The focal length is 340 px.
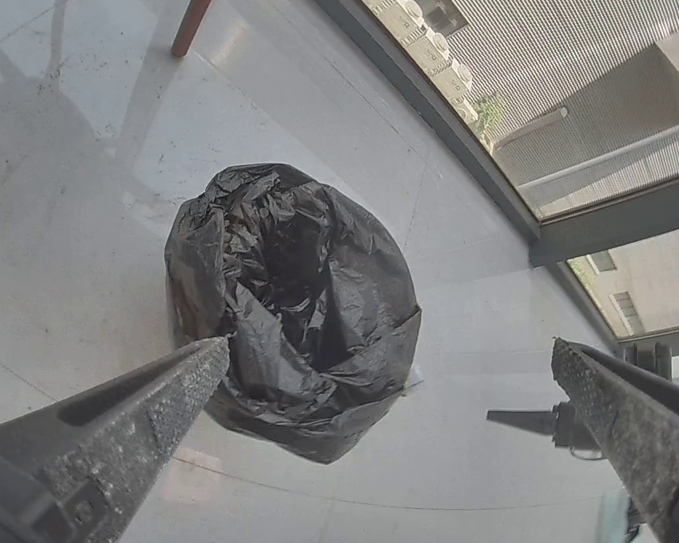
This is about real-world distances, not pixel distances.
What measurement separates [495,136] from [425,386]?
743 millimetres

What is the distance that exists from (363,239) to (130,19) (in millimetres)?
533

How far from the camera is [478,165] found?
0.95 meters

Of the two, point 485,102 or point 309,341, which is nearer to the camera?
point 309,341

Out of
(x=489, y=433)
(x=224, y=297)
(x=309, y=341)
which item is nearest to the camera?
(x=224, y=297)

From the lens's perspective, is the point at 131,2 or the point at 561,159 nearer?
the point at 131,2

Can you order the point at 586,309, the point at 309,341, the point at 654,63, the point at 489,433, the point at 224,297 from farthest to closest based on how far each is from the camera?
the point at 586,309 > the point at 489,433 > the point at 654,63 > the point at 309,341 > the point at 224,297

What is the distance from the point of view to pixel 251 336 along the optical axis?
24.8cm

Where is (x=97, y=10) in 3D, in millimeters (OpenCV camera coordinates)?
(-410, -384, 386)

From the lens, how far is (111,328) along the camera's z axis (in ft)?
1.33

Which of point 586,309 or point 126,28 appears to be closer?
point 126,28

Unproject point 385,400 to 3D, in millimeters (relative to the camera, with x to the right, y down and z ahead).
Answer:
(42, 126, 334)

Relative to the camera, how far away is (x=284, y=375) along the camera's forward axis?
258mm

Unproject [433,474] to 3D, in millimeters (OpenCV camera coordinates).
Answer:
(194, 462, 727)

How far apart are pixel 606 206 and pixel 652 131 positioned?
32.7 cm

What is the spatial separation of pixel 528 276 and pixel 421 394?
0.72 metres

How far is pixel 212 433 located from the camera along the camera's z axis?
46.7 centimetres

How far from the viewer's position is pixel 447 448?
77.3 centimetres

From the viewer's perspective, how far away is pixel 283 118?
622 mm

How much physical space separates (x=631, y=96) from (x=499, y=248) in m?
0.63

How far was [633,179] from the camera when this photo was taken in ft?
2.84

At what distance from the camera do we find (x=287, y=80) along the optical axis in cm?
63.9

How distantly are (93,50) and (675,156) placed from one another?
1.48 metres
